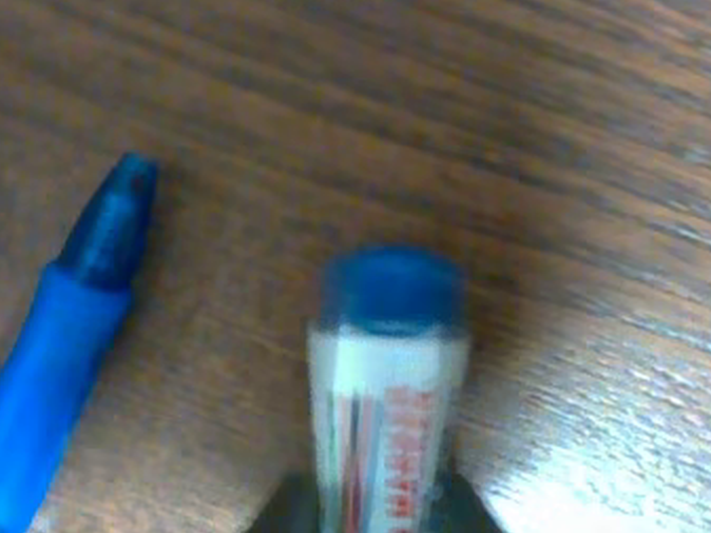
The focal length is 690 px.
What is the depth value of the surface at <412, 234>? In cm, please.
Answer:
Approximately 8.9 centimetres.
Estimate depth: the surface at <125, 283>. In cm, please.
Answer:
The depth is 8.7 centimetres.
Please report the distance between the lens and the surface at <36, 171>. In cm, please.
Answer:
Maybe 9.2 centimetres.
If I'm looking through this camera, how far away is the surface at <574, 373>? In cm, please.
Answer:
9.2 centimetres or so.
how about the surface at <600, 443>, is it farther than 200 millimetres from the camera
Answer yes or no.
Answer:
no
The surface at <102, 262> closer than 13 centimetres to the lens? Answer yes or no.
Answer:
yes
